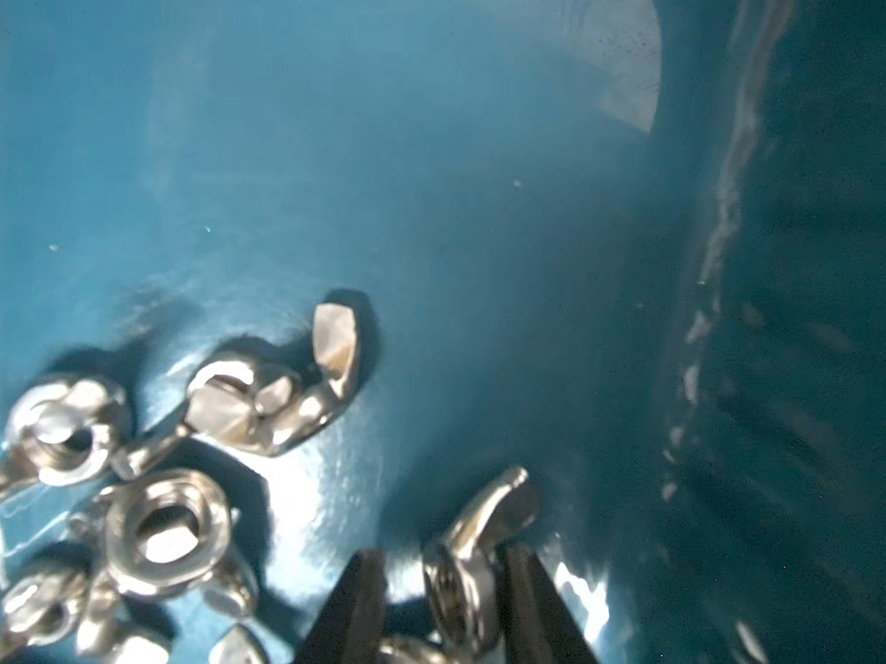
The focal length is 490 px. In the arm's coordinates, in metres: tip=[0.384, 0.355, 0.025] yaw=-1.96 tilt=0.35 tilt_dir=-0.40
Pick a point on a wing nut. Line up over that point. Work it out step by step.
Wing nut: at (468, 579)
Spot straight below the gripper: (444, 577)
Gap right in the image ≈ 0.003 m
Gap up in the image ≈ 0.005 m
Image right, in the arm's axes = (cos(yaw), sin(yaw)) = (cos(-1.96), sin(-1.96)) = (-0.379, -0.925)
Image up, in the arm's axes = (-sin(yaw), cos(yaw)) = (0.925, -0.379)
Move = gap right × image right + gap up × image up = 0.003 × (-0.379, -0.925) + 0.005 × (0.925, -0.379) = (0.003, -0.005) m
New position = tip + move = (0.384, 0.355) + (0.003, -0.005) = (0.387, 0.350) m
Length of the move = √(0.003² + (-0.005)²) = 0.006 m
Lined up to begin with (within 0.02 m)? 0.006 < 0.02, so yes
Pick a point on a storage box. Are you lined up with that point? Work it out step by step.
Storage box: at (355, 129)
Spot straight below the gripper: (444, 577)
Gap right in the image ≈ -0.017 m
Gap up in the image ≈ 0.079 m
Image right, in the arm's axes = (cos(yaw), sin(yaw)) = (cos(-1.96), sin(-1.96)) = (-0.379, -0.925)
Image up, in the arm's axes = (-sin(yaw), cos(yaw)) = (0.925, -0.379)
Move = gap right × image right + gap up × image up = -0.017 × (-0.379, -0.925) + 0.079 × (0.925, -0.379) = (0.080, -0.014) m
New position = tip + move = (0.384, 0.355) + (0.080, -0.014) = (0.464, 0.341) m
Length of the move = √(0.080² + (-0.014)²) = 0.081 m
Lined up (within 0.02 m)? 0.081 ≥ 0.02, so no
